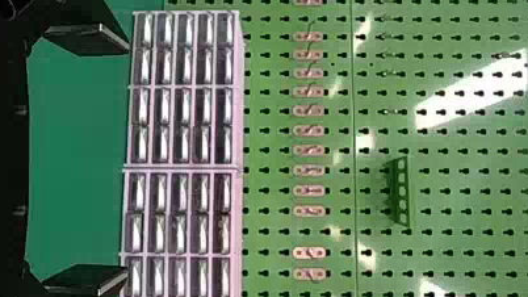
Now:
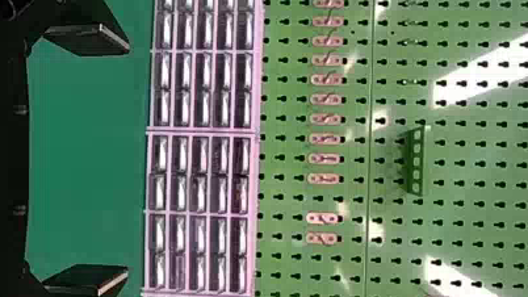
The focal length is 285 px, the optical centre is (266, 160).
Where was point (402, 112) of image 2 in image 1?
[385, 141]
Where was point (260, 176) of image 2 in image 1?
[244, 211]
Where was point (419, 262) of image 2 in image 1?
[412, 295]
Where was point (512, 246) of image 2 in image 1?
[504, 275]
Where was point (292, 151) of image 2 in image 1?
[276, 184]
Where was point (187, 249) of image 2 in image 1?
[165, 293]
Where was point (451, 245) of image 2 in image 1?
[442, 276]
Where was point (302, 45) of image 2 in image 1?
[283, 77]
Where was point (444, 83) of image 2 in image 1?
[424, 112]
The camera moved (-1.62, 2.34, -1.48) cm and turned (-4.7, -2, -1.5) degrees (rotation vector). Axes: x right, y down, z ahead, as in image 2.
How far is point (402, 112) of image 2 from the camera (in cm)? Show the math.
Same point in image 1: (385, 141)
Lens distortion: small
Without the rotation = (385, 141) rotated by (4.7, 2, 1.5) degrees = (399, 120)
Parallax in y = 120 − 112 = 8 px, too small to triangulate
Estimated depth ≈ 70.7 cm
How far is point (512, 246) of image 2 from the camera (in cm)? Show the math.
Same point in image 1: (504, 275)
Lens distortion: small
Without the rotation = (504, 275) rotated by (4.7, 2, 1.5) degrees = (511, 258)
Parallax in y = 258 − 246 = 12 px
Pixels from centre = 258 − 160 = 98 px
Depth = (focal length × move down − pixels from centre × move ahead) / parallax = (285 × 2.34 − 98 × (-1.48)) / 12 = (666.9 − (-145.04)) / 12 = 811.94 / 12 = 67.7 cm
